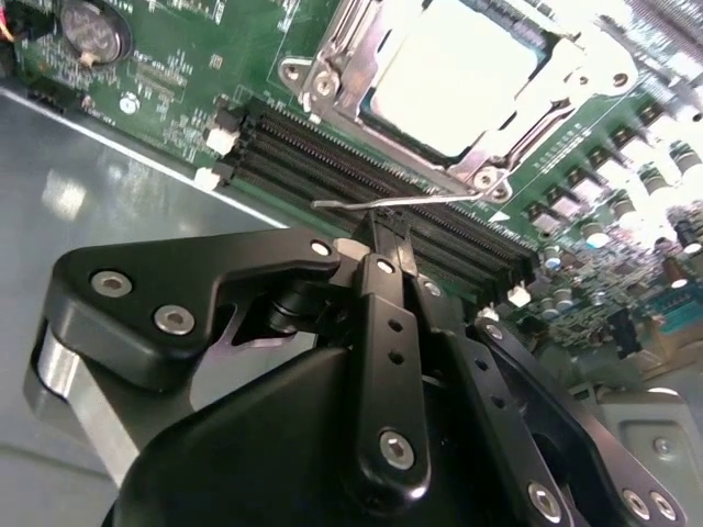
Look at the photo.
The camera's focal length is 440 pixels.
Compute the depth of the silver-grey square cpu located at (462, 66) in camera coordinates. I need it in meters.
Maybe 0.137 meters.
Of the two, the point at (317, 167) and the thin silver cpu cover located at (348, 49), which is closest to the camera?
The thin silver cpu cover located at (348, 49) is closest.
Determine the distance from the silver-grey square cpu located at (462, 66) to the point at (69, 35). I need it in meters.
About 0.135 meters.
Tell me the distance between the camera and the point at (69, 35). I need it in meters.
I'd estimate 0.150 meters.
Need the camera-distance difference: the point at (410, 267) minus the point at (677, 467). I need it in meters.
-0.030 meters.
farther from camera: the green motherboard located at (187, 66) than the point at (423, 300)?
Yes
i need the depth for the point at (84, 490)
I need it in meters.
Depth: 0.113 meters.
